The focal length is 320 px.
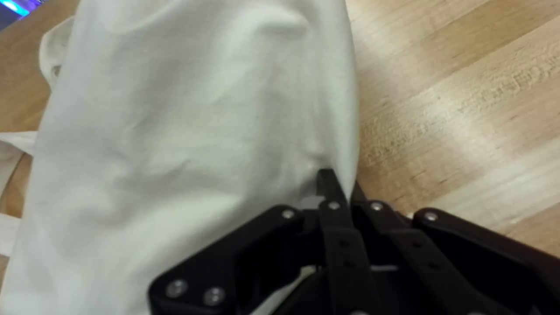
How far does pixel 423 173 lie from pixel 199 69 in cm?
13.6

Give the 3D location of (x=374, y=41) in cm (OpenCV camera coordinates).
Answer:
(5.4, -6.7, 18.6)

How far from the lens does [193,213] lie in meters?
0.172

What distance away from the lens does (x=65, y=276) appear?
0.178 metres

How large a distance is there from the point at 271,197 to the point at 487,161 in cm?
11.3

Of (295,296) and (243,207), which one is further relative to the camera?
(243,207)

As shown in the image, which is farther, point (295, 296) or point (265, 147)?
point (265, 147)

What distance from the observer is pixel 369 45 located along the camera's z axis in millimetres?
186

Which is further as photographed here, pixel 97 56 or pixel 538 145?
pixel 97 56

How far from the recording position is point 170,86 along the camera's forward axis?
0.604 ft

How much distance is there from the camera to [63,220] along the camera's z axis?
181 mm

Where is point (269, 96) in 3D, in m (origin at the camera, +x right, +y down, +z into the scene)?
(-0.006, -0.033, 0.172)

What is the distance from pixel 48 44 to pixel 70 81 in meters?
0.058

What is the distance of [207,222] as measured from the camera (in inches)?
6.68

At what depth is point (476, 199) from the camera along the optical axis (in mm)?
163

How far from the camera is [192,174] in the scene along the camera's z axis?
177mm

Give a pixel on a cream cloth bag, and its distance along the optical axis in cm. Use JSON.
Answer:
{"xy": [196, 131], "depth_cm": 18.0}

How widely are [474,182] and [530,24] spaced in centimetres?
9.0
